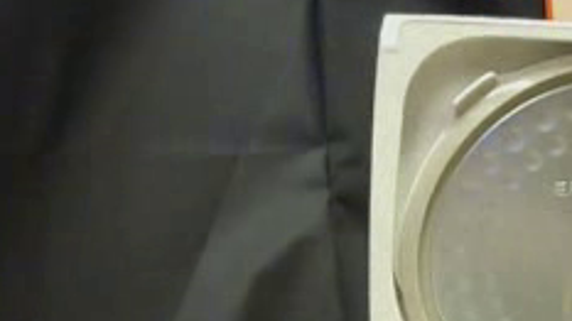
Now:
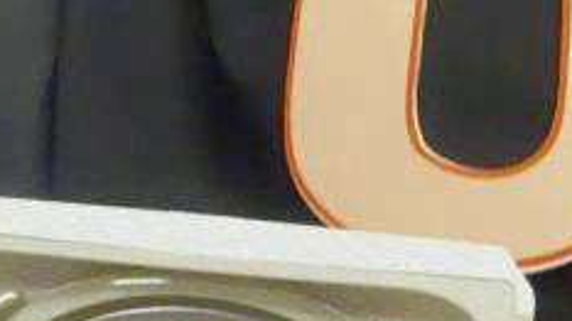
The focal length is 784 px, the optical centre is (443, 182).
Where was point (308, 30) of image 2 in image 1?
out of view
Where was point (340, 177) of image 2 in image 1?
out of view
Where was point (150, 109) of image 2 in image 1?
hidden
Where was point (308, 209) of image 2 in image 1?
hidden
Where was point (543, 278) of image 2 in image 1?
out of view
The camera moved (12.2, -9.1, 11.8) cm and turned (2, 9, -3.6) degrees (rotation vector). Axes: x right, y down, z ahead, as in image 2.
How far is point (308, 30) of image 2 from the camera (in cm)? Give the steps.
Match in image 1: out of view, so can't triangulate
Depth by eye ≈ 62.1 cm
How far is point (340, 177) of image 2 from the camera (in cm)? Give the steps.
Match in image 1: out of view, so can't triangulate
Depth by eye ≈ 59.9 cm
